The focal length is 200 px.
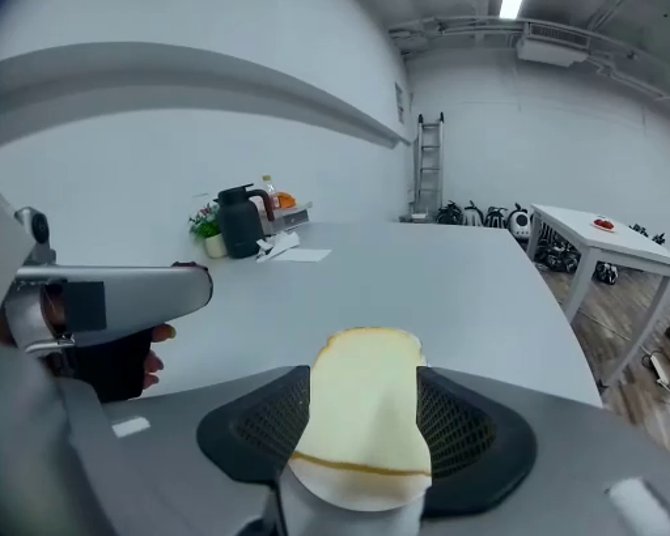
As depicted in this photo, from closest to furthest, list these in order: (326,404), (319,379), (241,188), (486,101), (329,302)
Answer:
(326,404), (319,379), (329,302), (241,188), (486,101)

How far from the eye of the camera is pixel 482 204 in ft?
7.58

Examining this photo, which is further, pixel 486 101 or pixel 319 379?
pixel 486 101

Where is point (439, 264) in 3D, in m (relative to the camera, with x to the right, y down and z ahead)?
(0.214, -0.007, 0.373)

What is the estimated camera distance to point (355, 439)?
0.13m

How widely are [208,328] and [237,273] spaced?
0.22m

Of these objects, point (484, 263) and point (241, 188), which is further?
point (241, 188)

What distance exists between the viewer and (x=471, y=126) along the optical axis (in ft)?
6.53

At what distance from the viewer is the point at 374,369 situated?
0.19 metres

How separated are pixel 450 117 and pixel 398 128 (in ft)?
3.45

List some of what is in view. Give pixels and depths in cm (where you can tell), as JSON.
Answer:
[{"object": "bread", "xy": [364, 387], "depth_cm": 17.1}, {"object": "plate", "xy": [347, 505]}]

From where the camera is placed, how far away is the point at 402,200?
100.74 inches

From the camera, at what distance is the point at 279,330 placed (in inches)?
11.09

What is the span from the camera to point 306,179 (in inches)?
42.54

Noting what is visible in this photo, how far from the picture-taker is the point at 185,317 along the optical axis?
1.148 feet

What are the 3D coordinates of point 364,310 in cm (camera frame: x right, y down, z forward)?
(4.3, 6.4, 29.0)

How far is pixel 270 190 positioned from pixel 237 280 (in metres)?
0.37

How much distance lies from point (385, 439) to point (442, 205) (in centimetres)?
315.2
